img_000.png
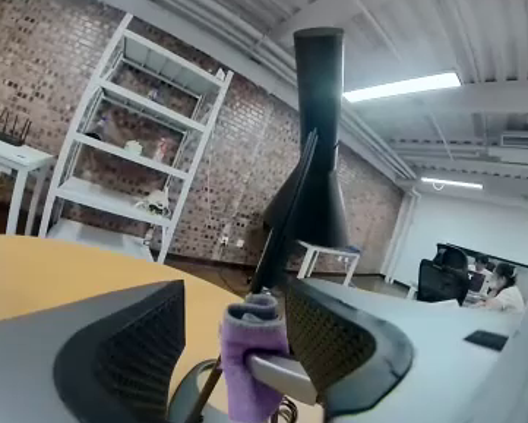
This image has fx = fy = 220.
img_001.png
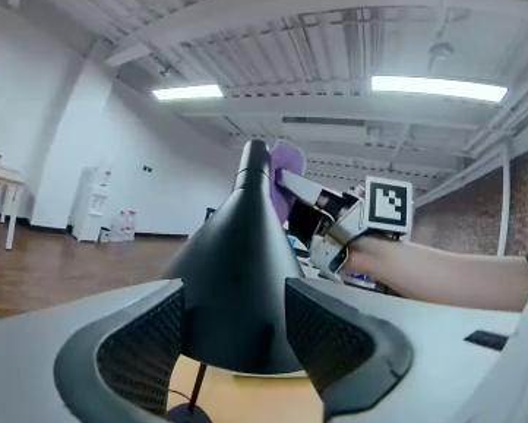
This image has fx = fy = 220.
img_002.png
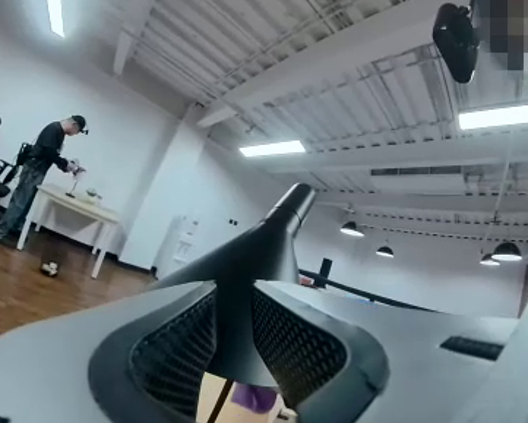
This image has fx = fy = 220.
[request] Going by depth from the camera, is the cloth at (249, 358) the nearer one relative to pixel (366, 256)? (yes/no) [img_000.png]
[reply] Yes.
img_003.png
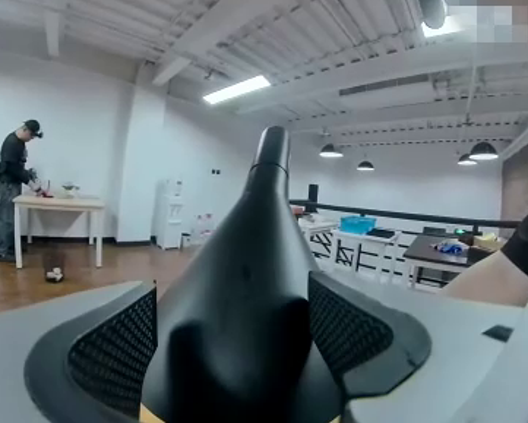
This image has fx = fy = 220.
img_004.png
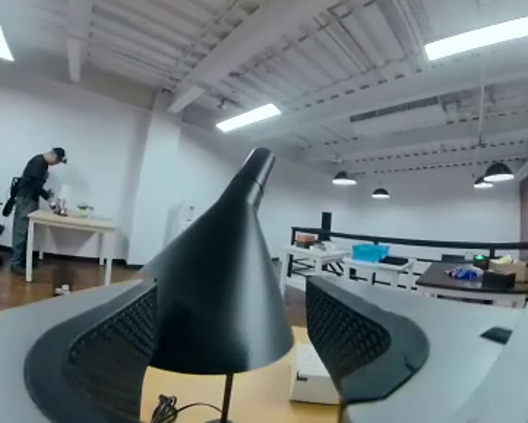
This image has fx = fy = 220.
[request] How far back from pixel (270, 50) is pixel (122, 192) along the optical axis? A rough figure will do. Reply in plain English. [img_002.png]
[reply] Pixel (122, 192) sits 104 centimetres further back.
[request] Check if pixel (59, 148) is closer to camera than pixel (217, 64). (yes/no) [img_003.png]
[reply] Yes.
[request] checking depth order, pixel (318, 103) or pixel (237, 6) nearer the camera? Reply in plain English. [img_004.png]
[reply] I'd say pixel (237, 6).
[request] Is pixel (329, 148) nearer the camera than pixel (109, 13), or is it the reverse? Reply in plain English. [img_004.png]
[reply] Pixel (109, 13), I think.
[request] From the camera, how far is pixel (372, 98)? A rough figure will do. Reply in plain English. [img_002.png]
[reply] I'd estimate 213 centimetres.
